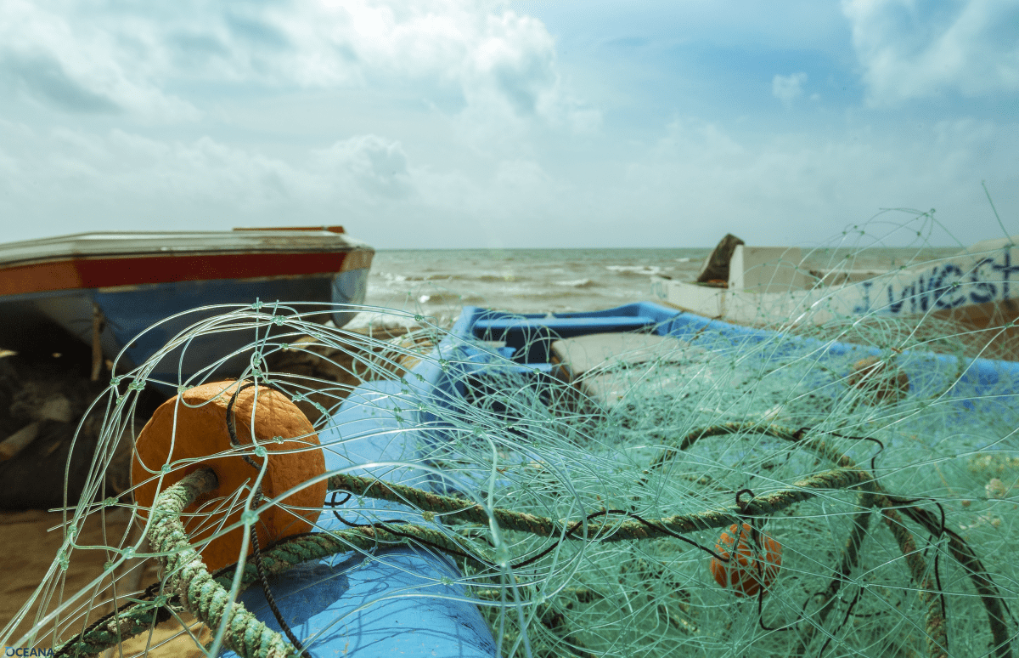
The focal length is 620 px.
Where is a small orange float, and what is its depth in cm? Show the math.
Position in the image: (231, 469)
Edge pixels: (139, 433), (325, 491)
Size in the image = sqrt((325 - 139)^2 + (491 - 433)^2) = 195 px
Actual size: about 12.5 cm
Distance = focal length * actual size / size in the image = 620 * 12.5 / 195 = 39.7 cm
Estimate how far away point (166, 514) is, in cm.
33.3
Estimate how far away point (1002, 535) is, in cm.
54.3
